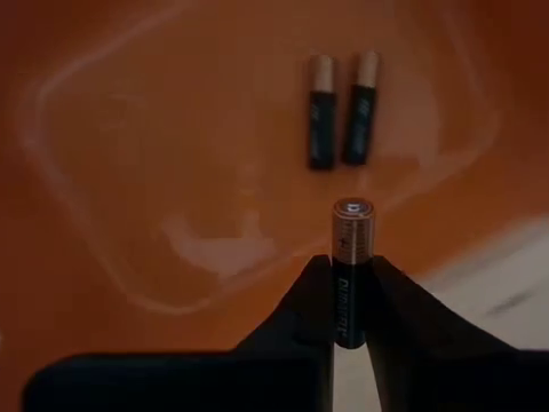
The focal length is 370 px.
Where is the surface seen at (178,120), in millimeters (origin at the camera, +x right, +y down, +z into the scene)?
(-38, -34, 152)

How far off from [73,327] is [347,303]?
132mm

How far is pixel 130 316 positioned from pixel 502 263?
16.7 cm

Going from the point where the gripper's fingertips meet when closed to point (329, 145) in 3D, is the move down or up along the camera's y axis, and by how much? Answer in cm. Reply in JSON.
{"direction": "up", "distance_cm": 4.4}

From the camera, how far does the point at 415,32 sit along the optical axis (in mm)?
141

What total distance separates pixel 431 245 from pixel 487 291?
0.035 m

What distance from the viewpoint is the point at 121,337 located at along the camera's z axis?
0.561ft

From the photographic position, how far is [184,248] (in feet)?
0.535

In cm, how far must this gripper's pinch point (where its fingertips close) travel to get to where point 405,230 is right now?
6.0

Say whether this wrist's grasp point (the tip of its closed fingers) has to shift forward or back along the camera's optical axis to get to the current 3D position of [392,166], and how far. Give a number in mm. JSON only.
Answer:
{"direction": "forward", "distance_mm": 43}

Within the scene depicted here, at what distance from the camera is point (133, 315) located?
0.558ft

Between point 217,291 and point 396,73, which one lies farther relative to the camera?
point 217,291

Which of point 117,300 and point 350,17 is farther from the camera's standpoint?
point 117,300

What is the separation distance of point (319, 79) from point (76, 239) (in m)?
0.120

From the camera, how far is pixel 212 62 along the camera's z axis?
0.484ft

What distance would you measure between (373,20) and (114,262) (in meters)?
0.145

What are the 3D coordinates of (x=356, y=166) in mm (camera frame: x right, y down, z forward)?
(34, -16, 151)

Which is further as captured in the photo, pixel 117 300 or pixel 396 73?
pixel 117 300

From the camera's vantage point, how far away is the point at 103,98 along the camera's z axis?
0.488 ft

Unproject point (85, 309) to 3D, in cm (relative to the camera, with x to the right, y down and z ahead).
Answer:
(-8.1, 4.5, 16.8)

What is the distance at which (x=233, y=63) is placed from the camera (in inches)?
5.80

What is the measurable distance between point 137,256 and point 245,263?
4.6 cm

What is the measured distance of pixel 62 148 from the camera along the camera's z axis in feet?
0.497

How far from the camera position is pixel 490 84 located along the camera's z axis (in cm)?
14.2

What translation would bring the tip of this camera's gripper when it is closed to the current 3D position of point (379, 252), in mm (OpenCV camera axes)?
(24, 0, 50)
